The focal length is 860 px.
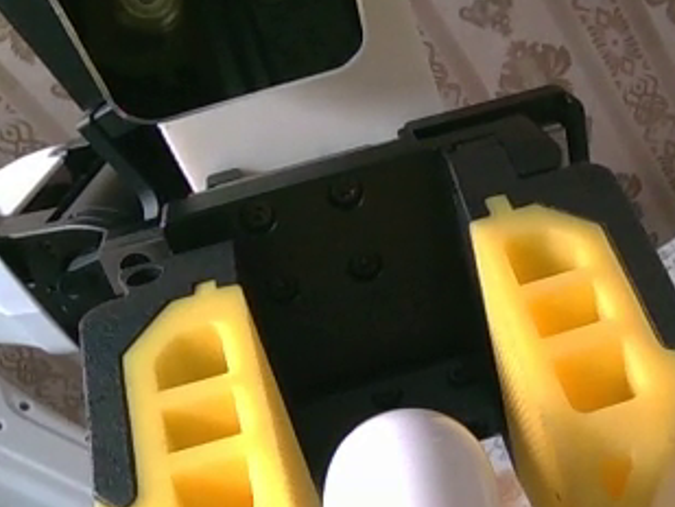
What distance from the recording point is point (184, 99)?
14.0 cm

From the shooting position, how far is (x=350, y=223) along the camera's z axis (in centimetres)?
15.9

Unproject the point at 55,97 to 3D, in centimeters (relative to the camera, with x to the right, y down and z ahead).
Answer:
(-20.7, -11.4, 67.6)

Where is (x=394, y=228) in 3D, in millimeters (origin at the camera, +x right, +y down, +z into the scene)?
(11, -4, 160)

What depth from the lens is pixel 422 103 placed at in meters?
0.168

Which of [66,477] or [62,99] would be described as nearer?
[66,477]

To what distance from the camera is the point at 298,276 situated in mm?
163

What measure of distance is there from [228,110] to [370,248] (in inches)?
1.40

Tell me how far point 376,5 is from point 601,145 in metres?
0.620

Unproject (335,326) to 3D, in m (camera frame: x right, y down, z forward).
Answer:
(0.000, 0.015, 0.168)

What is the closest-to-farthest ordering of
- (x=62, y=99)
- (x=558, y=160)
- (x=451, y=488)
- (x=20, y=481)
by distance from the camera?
(x=451, y=488) → (x=558, y=160) → (x=20, y=481) → (x=62, y=99)

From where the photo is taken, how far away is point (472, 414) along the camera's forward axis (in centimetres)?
16.0

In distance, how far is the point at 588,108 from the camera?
71.7 cm

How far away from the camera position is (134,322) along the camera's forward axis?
137 millimetres

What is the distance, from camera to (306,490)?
0.383 feet

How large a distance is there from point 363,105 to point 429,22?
54.0 centimetres

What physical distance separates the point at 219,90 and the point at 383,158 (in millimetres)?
33

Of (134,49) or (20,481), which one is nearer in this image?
(134,49)

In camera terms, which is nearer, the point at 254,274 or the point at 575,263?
the point at 575,263

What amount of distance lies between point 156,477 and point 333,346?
0.060 m

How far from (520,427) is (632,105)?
2.167 feet

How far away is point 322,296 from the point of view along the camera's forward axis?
16.5 centimetres

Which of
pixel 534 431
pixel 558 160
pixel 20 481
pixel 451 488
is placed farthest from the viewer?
pixel 20 481
